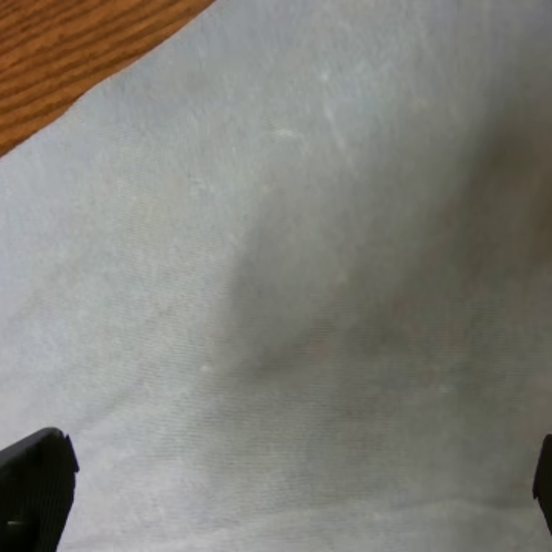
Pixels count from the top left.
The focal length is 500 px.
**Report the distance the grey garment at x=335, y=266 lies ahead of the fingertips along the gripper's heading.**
Approx. 6.2 cm.

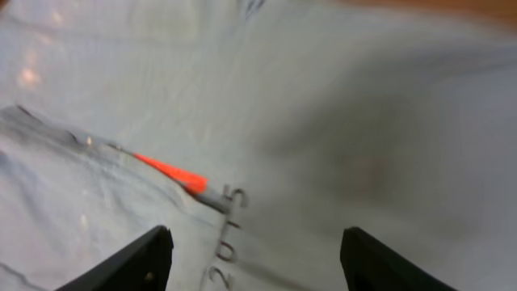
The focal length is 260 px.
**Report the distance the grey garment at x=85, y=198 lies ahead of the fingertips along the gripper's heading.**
Approx. 8.0 cm.

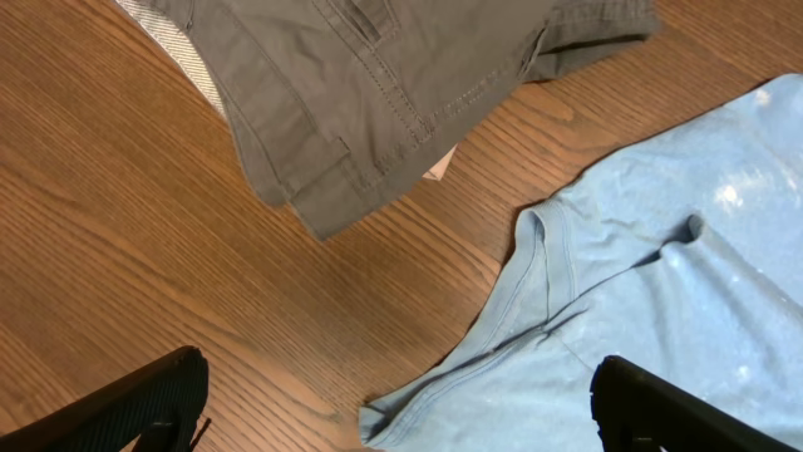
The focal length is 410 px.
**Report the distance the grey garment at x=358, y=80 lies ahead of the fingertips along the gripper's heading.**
Approx. 18.2 cm.

